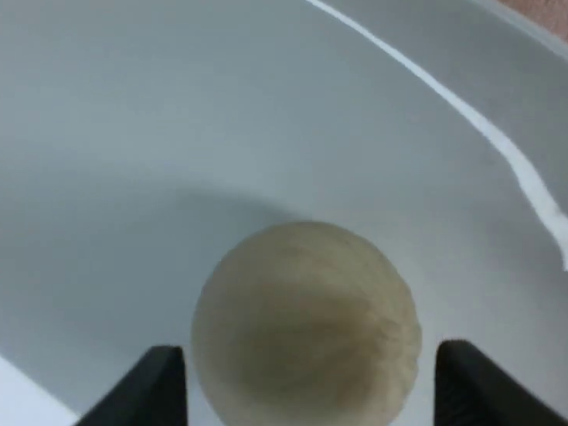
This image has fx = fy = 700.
Query: please estimate depth for the surface at 133,176
I need it in centimetres. Round it.
Result: approximately 19 centimetres
Query: What's the distance from my viewpoint to the surface at 484,224 in centimetres? Round it.
Result: approximately 17 centimetres
Query: Between the surface at 50,294 and the surface at 465,146, how far is it in centimetres? Round it.
Result: approximately 12 centimetres
Query: Measure the straight-line distance from the surface at 133,176 to the surface at 511,298. I need it in centimetres. Round it.
Result: approximately 10 centimetres
Query: Find the distance between the surface at 511,298 and the camera. I need it in centimetres. Round it.
Result: approximately 17 centimetres
